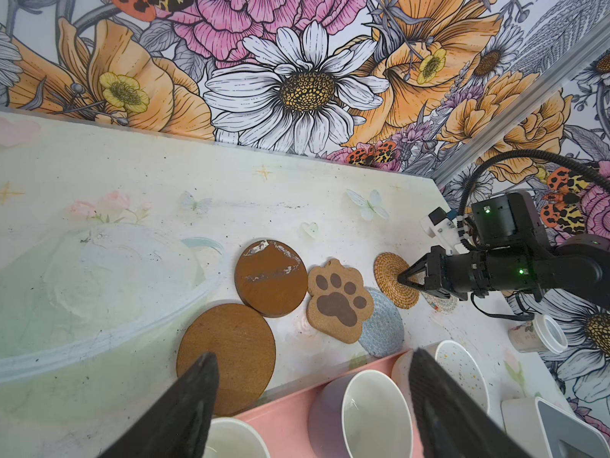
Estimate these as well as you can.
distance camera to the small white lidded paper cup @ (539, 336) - 50 cm
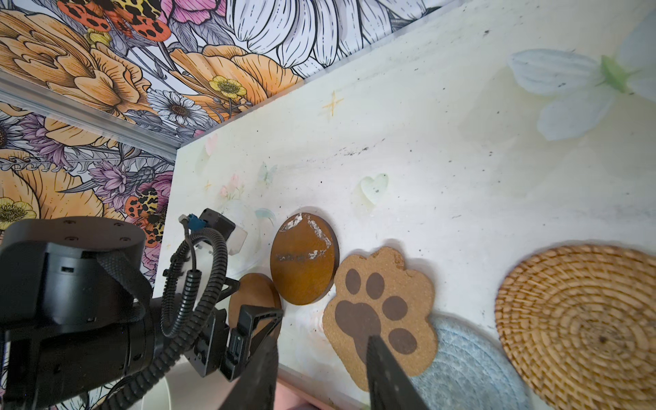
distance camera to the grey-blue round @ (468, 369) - 18 cm
